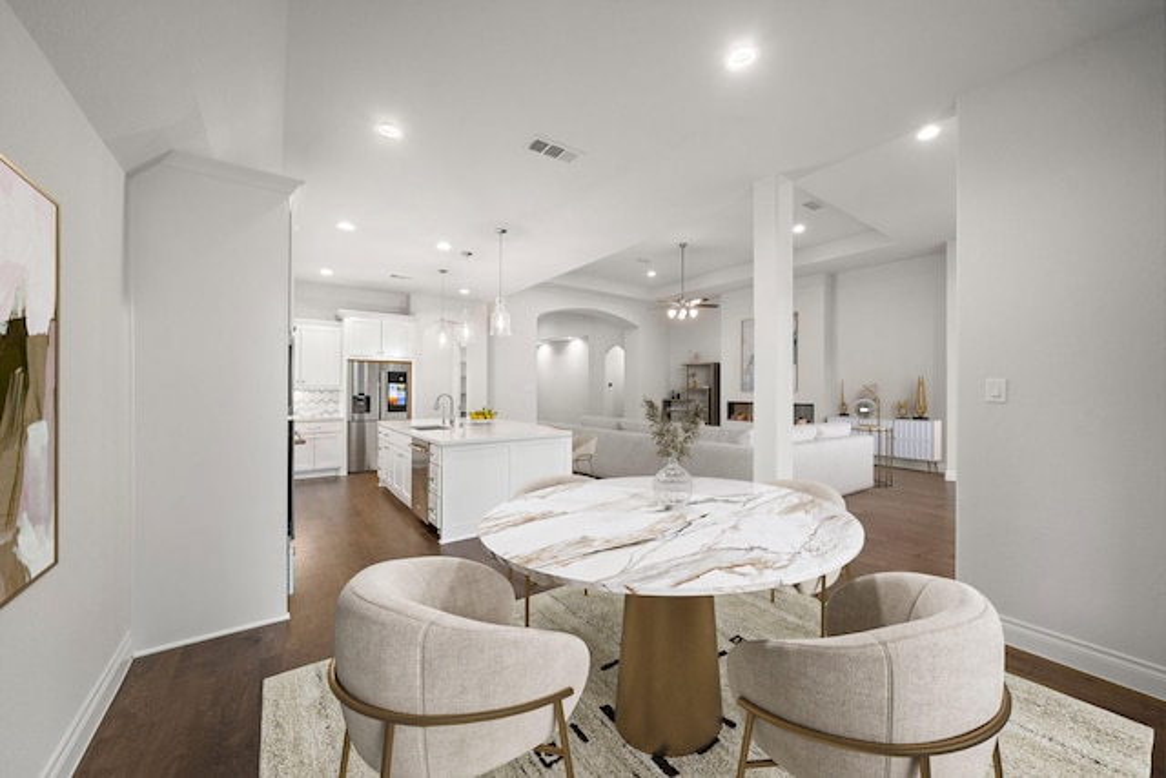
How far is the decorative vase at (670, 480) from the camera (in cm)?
183.9
